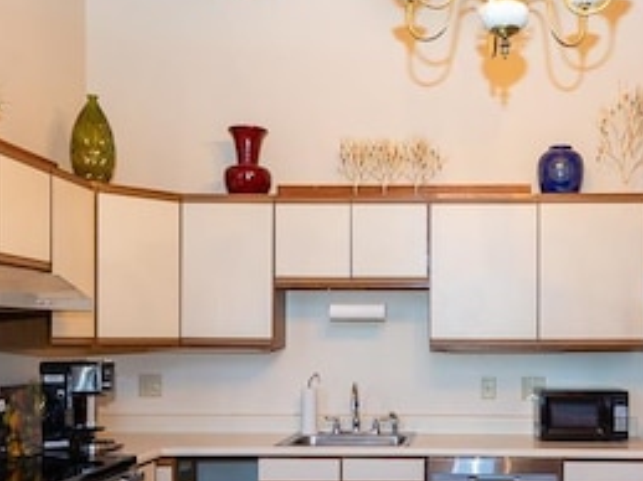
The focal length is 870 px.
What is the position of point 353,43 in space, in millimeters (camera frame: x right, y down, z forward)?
(189, -1012, 4688)

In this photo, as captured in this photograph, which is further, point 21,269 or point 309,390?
point 309,390

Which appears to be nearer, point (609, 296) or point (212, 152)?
point (609, 296)

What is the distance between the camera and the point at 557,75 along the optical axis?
450cm

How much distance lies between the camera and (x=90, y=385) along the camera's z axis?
384 centimetres

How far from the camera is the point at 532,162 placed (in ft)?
14.7

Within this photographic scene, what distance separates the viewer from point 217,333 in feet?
14.0

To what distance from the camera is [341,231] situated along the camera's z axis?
13.9 ft

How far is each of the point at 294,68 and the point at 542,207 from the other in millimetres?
1530

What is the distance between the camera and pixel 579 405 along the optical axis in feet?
13.2

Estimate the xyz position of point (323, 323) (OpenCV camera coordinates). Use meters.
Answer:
(0.02, 0.44, 4.57)

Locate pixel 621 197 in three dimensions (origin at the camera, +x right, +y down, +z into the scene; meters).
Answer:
(1.43, -0.21, 4.02)

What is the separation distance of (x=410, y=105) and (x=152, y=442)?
7.02 feet

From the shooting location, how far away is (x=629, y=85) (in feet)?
14.5

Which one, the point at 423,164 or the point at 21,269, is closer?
the point at 21,269

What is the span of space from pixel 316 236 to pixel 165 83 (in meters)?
1.26

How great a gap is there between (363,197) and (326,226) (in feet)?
0.76

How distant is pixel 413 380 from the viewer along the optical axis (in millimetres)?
4463

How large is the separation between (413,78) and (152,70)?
1376mm

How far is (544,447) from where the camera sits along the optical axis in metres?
3.88

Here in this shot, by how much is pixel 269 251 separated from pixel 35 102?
50.0 inches
